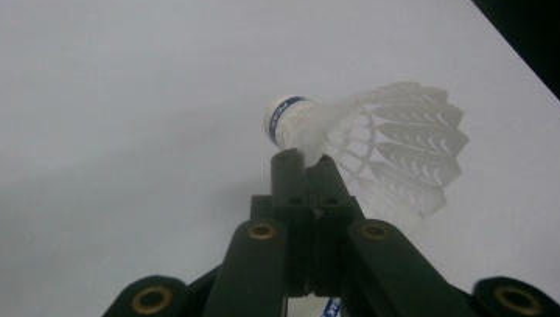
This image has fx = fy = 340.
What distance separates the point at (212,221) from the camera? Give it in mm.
It's 188mm away.

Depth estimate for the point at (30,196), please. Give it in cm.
Around 16.4cm.

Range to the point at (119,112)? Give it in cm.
Close to 20.2cm.

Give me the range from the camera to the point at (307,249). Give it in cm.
That's 8.1cm.

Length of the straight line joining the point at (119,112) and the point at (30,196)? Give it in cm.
roughly 6.7cm

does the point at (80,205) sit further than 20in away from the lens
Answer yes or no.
no

